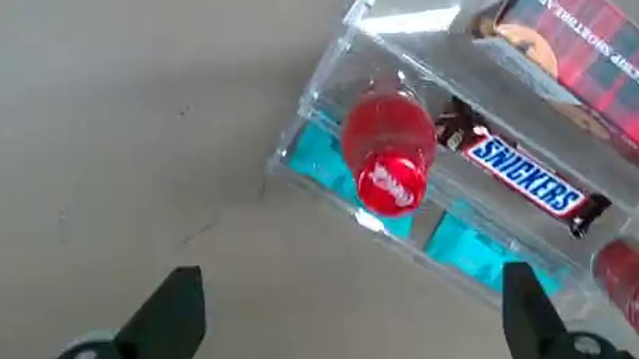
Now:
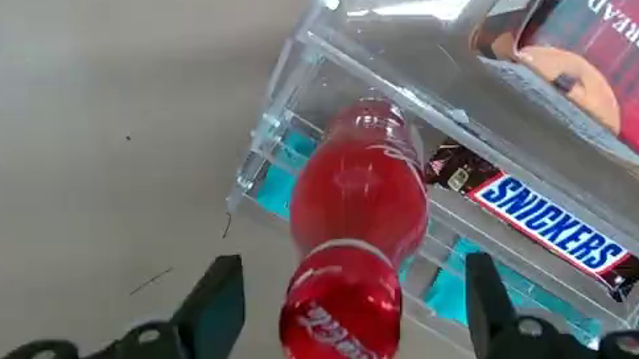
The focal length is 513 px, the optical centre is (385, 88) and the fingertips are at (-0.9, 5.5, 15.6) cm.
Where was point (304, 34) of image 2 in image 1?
[349, 21]
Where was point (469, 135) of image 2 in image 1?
[464, 99]
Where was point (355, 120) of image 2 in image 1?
[382, 88]
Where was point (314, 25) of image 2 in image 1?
[358, 16]
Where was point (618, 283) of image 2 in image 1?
[577, 223]
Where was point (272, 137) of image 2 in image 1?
[310, 108]
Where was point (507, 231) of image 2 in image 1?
[492, 182]
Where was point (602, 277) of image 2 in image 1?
[565, 219]
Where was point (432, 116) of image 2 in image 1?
[438, 83]
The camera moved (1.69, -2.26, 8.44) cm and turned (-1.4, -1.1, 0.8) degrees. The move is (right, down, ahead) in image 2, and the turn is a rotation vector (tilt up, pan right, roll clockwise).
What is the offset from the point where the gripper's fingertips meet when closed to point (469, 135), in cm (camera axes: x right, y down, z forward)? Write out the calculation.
Match in image 1: (464, 99)
Lens distortion: small
Corrected for the turn = (464, 99) rotated by (1.4, 1.1, -0.8) degrees = (474, 85)
Disparity in y = 85 - 135 = -50 px
Pixels from centre = 85 - 88 = -3 px
Depth = (focal length × move down - pixels from centre × move ahead) / disparity = (513 × (-2.26) - (-3) × 8.44) / (-50) = (-1159.38 - (-25.32)) / (-50) = -1134.06 / (-50) = 22.7 cm
Right of the camera = (x - centre x) × depth / focal length = (469 - 385) × 22.7 / 513 = 3.7 cm
Down from the camera = (y - centre y) × depth / focal length = (135 - 88) × 22.7 / 513 = 2.1 cm
Offset = (right, down, depth) - fingertips = (3.7, 2.1, 22.7) - (-0.9, 5.5, 15.6) = (4.6, -3.4, 7.1) cm
Between the fingers? no
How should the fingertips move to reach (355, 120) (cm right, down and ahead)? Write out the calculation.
Match in image 1: (382, 88)
Lens distortion: small
Corrected for the turn = (382, 88) rotated by (1.4, 1.1, -0.8) degrees = (392, 75)
Disparity in y = 75 - 120 = -45 px
Pixels from centre = 75 - 88 = -13 px
Depth = (focal length × move down - pixels from centre × move ahead) / disparity = (513 × (-2.26) - (-13) × 8.44) / (-45) = (-1159.38 - (-109.72)) / (-45) = -1049.66 / (-45) = 23.3 cm
Right of the camera = (x - centre x) × depth / focal length = (355 - 385) × 23.3 / 513 = -1.4 cm
Down from the camera = (y - centre y) × depth / focal length = (120 - 88) × 23.3 / 513 = 1.5 cm
Offset = (right, down, depth) - fingertips = (-1.4, 1.5, 23.3) - (-0.9, 5.5, 15.6) = (-0.5, -4.0, 7.7) cm
Between the fingers? no
